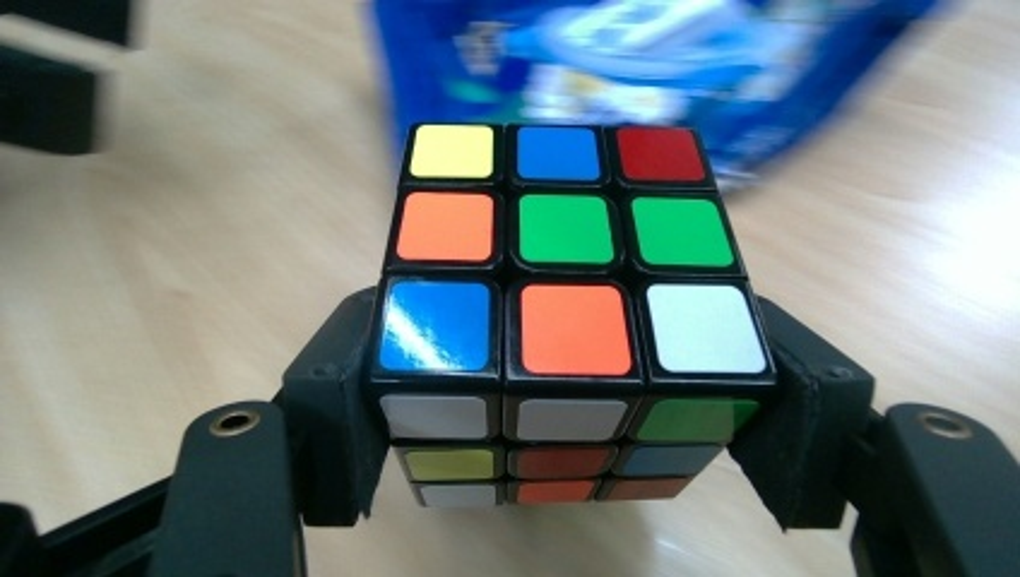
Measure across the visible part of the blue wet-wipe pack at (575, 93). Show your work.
Actual size: about 17.8 cm
Opposite edges: (390, 93), (847, 93)
Size in pixels = 847 - 390 = 457 px
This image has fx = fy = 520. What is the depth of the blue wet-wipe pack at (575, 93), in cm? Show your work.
Distance from the camera = focal length * actual size / size in pixels = 520 * 17.8 / 457 = 20.3 cm
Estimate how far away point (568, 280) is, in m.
0.071
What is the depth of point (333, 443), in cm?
6.3
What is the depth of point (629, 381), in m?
0.063
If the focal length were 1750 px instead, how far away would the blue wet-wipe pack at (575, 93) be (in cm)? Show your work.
Distance from the camera = focal length * actual size / size in pixels = 1750 * 17.8 / 457 = 68.2 cm
